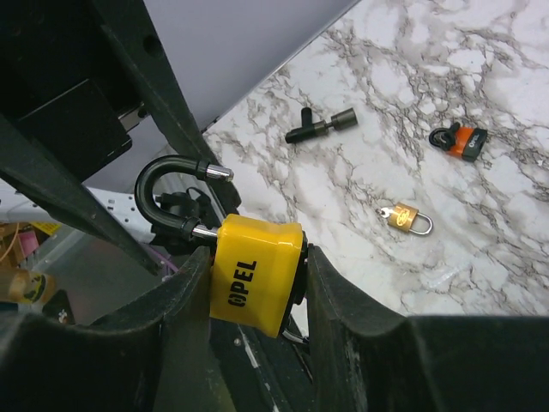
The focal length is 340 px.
the point at (443, 55) vs the padlock at (258, 278) closest: The padlock at (258, 278)
the point at (464, 209) depth estimate: 45 centimetres
measured depth of the point at (410, 259): 46 centimetres
camera-nearest of the point at (340, 70) and the point at (470, 283): The point at (470, 283)
the point at (322, 24) depth from viewpoint: 73 centimetres
depth to the point at (70, 101): 15 centimetres
3D dist the point at (410, 259) to the padlock at (258, 278): 38 centimetres
